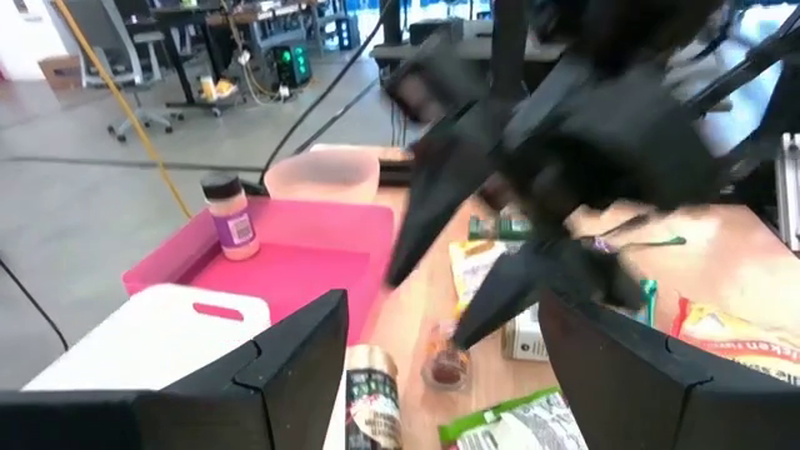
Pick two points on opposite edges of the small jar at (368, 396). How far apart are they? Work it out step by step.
True size: about 4.0 cm
Edges: (346, 396), (398, 396)
Size in pixels = 398 - 346 = 52 px
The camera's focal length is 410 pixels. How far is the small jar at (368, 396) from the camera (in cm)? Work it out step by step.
Distance from the camera = focal length * true size / size in pixels = 410 * 4.0 / 52 = 31.5 cm
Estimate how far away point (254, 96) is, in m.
4.22
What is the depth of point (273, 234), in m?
0.56
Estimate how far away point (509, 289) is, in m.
0.21
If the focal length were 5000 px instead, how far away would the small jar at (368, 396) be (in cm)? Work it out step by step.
Distance from the camera = focal length * true size / size in pixels = 5000 * 4.0 / 52 = 384.6 cm
